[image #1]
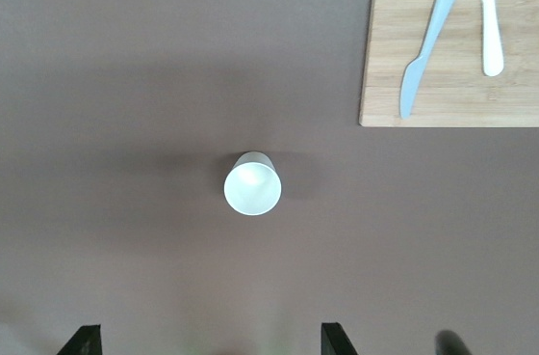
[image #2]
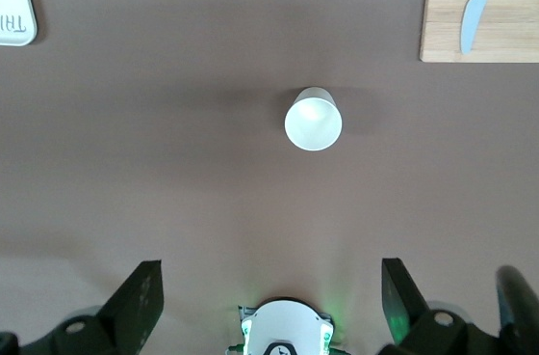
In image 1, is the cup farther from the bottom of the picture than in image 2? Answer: no
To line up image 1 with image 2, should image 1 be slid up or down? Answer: up
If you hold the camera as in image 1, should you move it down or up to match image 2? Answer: down
